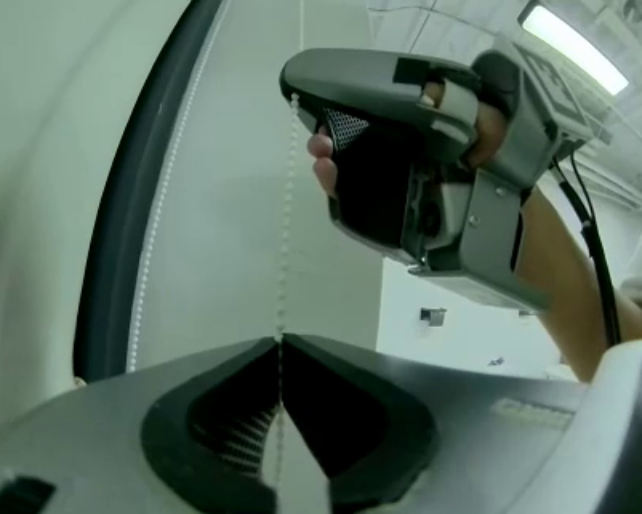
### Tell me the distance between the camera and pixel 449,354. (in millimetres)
Estimated at 1811 millimetres.

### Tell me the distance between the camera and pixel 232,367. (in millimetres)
Estimated at 81 millimetres.

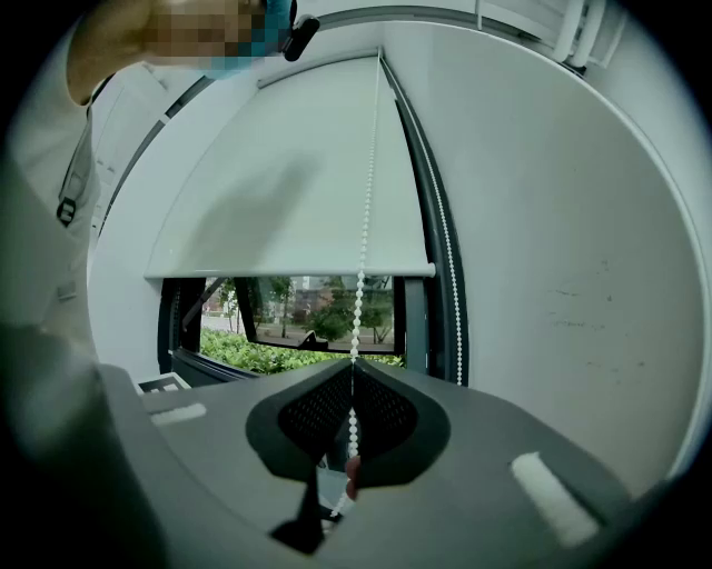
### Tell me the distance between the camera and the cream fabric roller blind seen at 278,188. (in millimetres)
Estimated at 304 millimetres.

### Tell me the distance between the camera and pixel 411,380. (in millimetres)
Estimated at 74 millimetres.

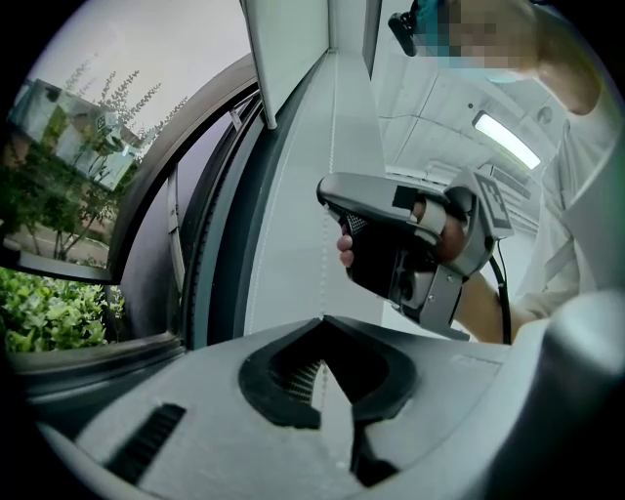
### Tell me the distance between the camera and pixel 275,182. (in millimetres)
Estimated at 276 millimetres.

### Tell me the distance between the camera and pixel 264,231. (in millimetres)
Estimated at 256 millimetres.

